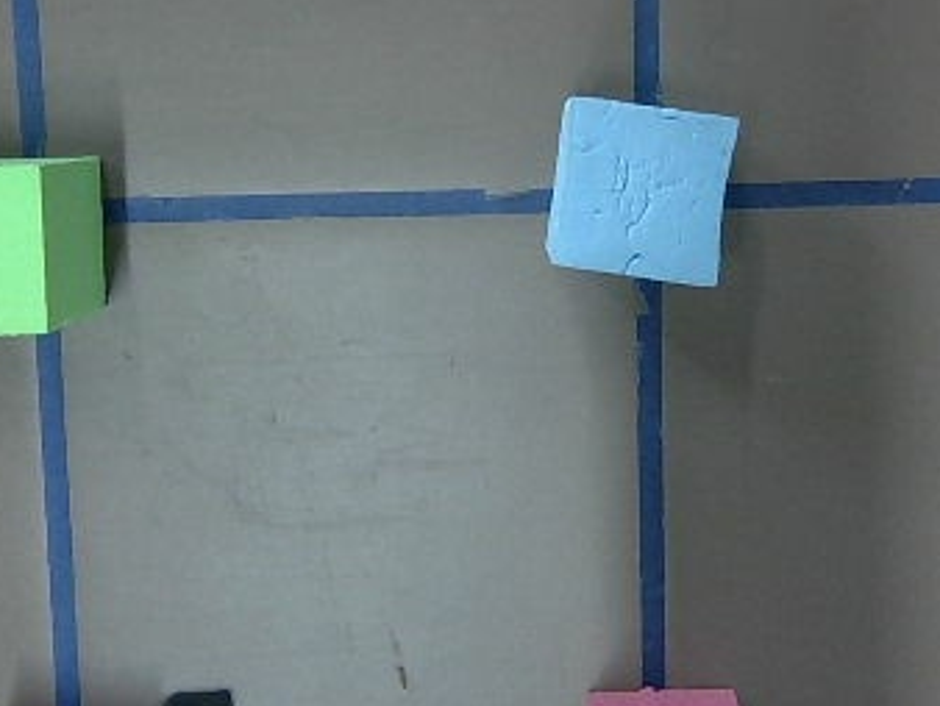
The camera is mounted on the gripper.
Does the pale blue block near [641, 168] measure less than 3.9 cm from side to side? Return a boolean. False
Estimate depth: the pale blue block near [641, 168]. About 44.5 cm.
